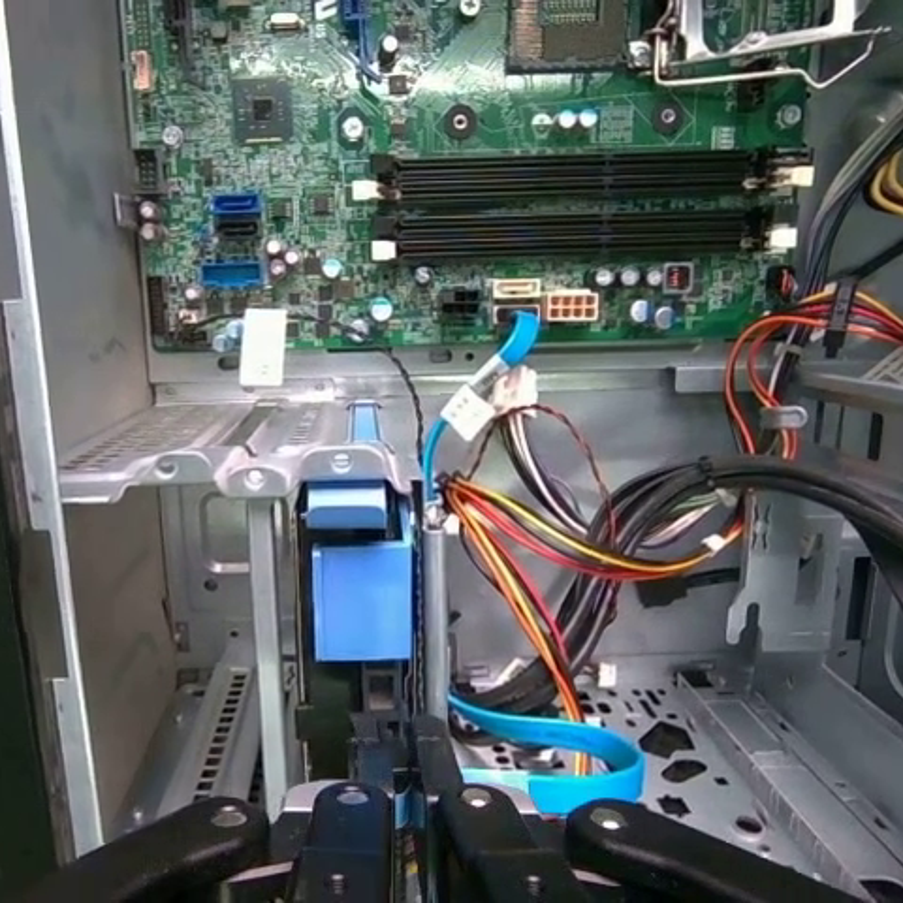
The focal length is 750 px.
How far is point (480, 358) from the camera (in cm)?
29.9
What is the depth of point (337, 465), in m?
0.153
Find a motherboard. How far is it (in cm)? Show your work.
Position in the image: (397, 170)
Opposite edges: (138, 175), (802, 175)
Span in pixels = 802 - 138 = 664 px
Actual span ≈ 23.6 cm
Distance from the camera = focal length × actual span / span in pixels = 750 × 23.6 / 664 = 26.7 cm
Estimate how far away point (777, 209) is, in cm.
25.8
